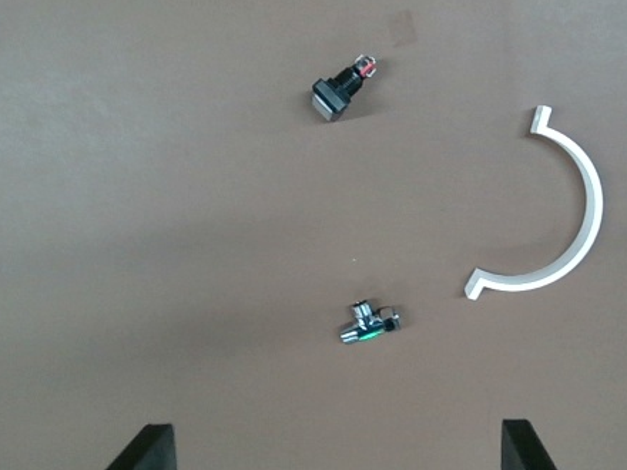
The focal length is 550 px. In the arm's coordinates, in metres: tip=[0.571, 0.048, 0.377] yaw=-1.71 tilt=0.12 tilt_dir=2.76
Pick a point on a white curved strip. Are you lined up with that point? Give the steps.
White curved strip: pixel (480, 279)
Where the gripper would land: (376, 210)
Gap right in the image ≈ 0.099 m
Gap up in the image ≈ -0.066 m
Image right, in the arm's axes = (cos(yaw), sin(yaw)) = (cos(-1.71), sin(-1.71)) = (-0.139, -0.990)
Image up, in the arm's axes = (-sin(yaw), cos(yaw)) = (0.990, -0.139)
Move = gap right × image right + gap up × image up = 0.099 × (-0.139, -0.990) + (-0.066) × (0.990, -0.139) = (-0.079, -0.089) m
Goal = tip + move = (0.571, 0.048) + (-0.079, -0.089) = (0.492, -0.041) m
Length of the move = √((-0.079)² + (-0.089)²) = 0.119 m
Lined up (within 0.02 m)? 0.119 ≥ 0.02, so no
